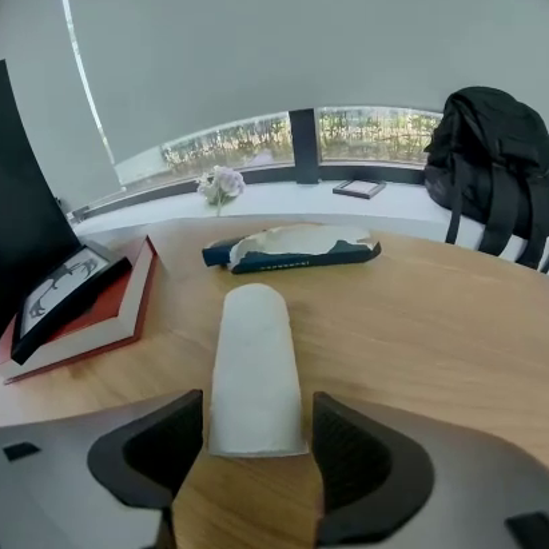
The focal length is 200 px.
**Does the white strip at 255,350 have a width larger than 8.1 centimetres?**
No.

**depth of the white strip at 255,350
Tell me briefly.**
From the viewpoint of this photo, the white strip at 255,350 is 97 millimetres away.

